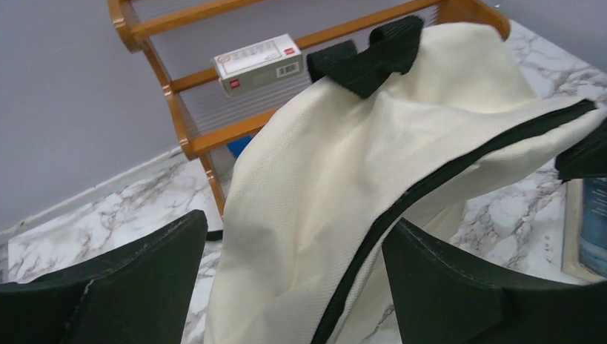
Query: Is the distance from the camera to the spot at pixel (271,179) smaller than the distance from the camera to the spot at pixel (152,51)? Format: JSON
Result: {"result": true}
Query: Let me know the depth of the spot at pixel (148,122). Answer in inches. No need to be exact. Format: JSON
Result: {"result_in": 21}
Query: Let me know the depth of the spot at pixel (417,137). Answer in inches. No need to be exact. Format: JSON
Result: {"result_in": 6}
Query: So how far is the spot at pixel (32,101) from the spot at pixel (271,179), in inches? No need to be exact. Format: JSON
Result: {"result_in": 18}
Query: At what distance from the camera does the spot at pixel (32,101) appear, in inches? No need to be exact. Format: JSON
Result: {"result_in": 17}
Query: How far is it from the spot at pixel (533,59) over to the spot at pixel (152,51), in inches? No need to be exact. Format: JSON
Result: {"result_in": 28}
